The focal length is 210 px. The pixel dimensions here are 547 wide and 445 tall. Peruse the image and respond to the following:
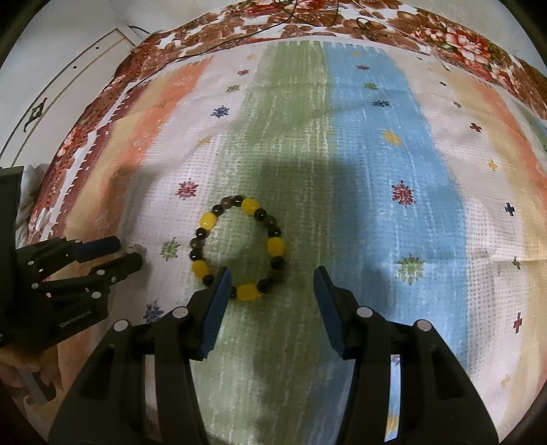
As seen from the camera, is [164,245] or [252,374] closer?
[252,374]

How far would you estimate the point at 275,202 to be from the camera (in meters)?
0.165

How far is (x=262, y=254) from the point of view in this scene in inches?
5.90

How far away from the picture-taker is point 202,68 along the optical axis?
12.34 inches

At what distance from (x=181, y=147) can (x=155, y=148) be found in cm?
4.6

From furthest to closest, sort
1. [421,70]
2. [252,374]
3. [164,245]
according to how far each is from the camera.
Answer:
[421,70] > [164,245] > [252,374]

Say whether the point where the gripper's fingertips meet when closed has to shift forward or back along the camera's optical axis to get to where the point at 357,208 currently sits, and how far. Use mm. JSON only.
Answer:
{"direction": "forward", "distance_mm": 19}

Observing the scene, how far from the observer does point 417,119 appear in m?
0.174

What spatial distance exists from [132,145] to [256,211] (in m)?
0.240

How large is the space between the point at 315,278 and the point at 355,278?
0.035 metres

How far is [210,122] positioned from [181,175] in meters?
0.080

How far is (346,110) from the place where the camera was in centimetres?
19.4

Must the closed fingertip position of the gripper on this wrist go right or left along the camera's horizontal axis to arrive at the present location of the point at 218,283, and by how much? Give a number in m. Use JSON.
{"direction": "left", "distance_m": 0.029}

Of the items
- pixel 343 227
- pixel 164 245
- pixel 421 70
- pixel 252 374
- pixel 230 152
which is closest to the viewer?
pixel 252 374

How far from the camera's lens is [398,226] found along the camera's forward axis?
0.135 meters

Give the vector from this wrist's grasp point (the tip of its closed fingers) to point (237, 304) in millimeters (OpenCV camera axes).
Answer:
(-26, 21, 6)

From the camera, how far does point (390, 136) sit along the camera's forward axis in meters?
0.169

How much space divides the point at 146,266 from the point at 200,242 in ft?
0.203

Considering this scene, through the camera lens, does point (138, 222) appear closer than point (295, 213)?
No

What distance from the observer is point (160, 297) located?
5.75 inches

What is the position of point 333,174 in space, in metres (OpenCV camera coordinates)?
(0.049, -0.039, 0.165)

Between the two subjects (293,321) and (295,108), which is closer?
(293,321)

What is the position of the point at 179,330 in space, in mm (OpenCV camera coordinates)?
(-35, 41, 65)

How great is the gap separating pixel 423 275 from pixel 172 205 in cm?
21.8

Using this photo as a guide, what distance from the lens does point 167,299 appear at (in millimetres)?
144

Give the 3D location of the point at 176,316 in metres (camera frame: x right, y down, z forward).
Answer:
(-0.039, 0.038, 0.072)

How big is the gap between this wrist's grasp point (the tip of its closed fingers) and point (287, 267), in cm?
1.6
